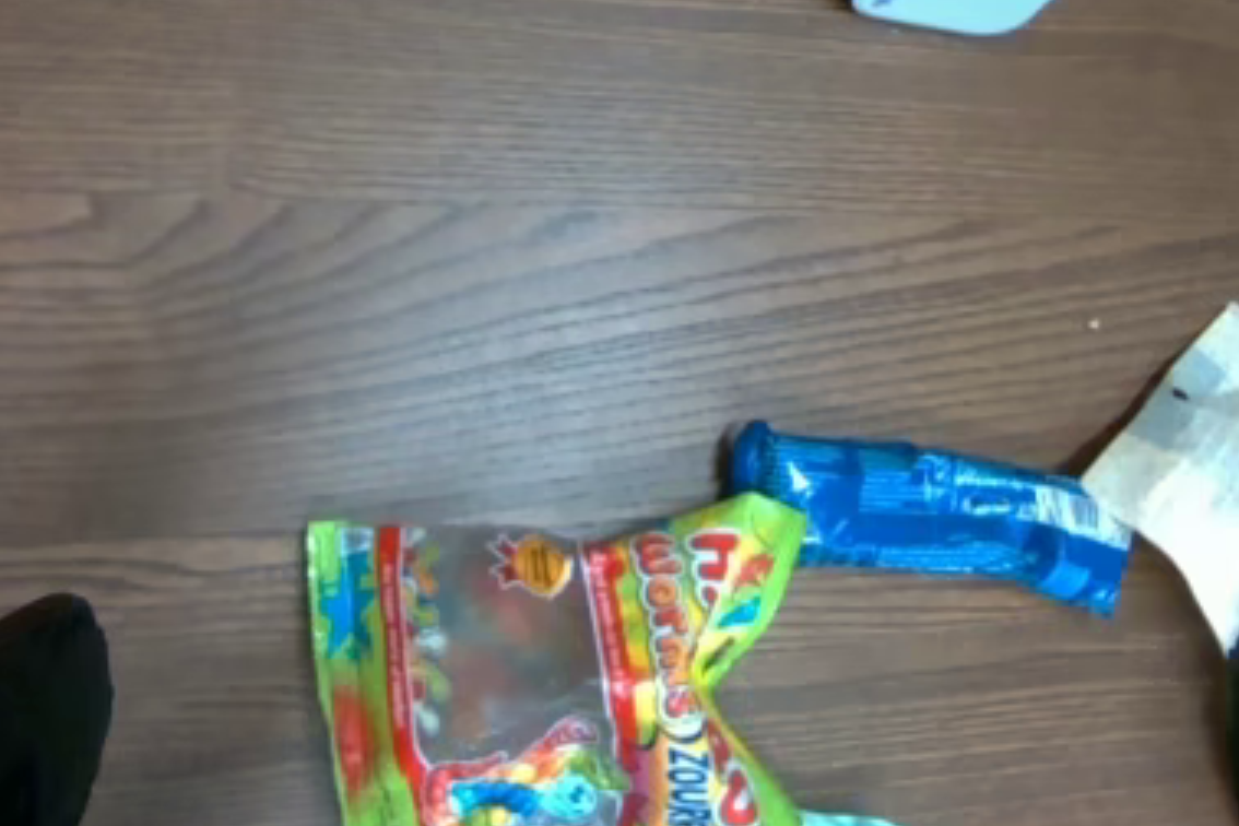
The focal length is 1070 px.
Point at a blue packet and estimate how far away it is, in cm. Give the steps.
Position in the image: (916, 509)
Edges: (918, 573), (938, 453)
Span in the image = √((938 - 918)² + (573 - 453)²) = 122 px
True span ≈ 4.8 cm
Distance from the camera = focal length × true span / span in the image = 1070 × 4.8 / 122 = 42.1 cm
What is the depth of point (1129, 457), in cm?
48.8
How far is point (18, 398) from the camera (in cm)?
36.9
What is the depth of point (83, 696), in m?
0.090
